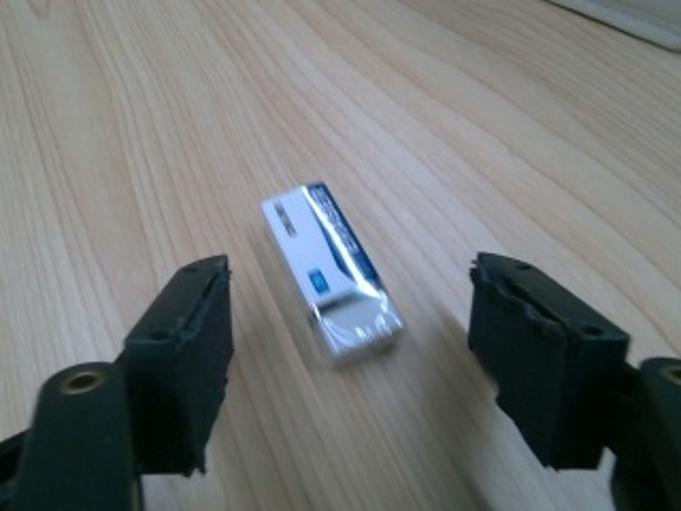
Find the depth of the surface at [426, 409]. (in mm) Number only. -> 102
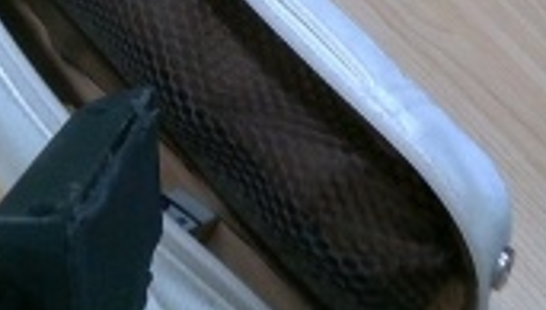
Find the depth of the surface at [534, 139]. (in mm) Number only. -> 285
